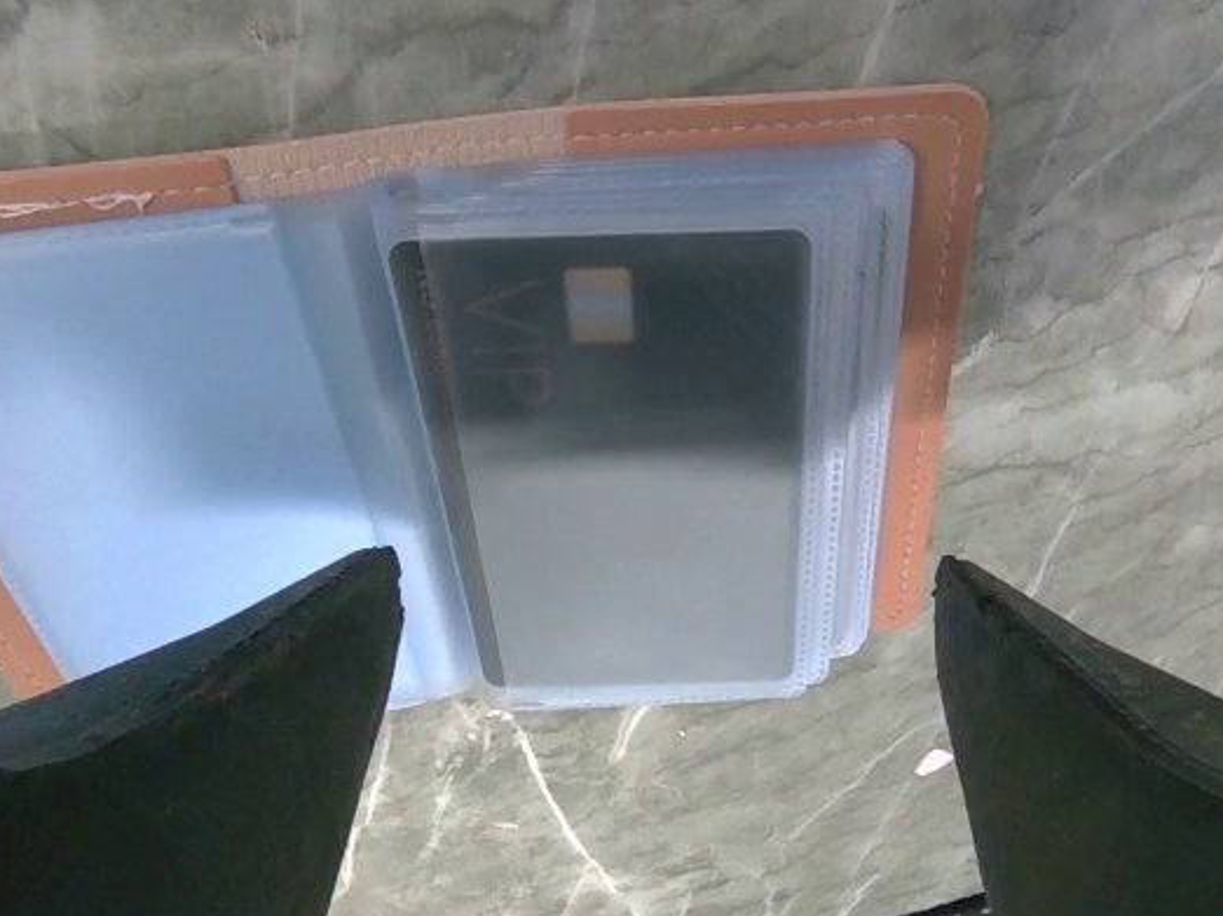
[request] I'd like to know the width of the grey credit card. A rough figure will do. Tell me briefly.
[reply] I'd say 5 cm.
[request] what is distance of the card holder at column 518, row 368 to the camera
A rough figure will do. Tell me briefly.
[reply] Roughly 14 cm.
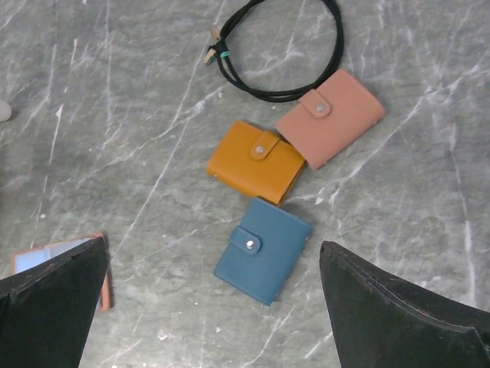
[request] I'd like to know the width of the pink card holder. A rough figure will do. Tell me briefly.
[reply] I'd say 10 cm.
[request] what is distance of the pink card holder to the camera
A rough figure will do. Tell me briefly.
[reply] Roughly 42 cm.
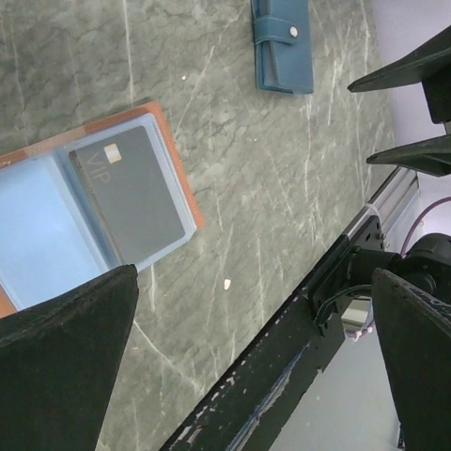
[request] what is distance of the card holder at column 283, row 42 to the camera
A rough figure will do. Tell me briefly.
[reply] Roughly 38 cm.
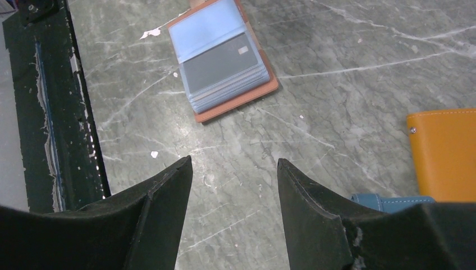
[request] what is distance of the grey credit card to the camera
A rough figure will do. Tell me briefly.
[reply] Roughly 28 cm.
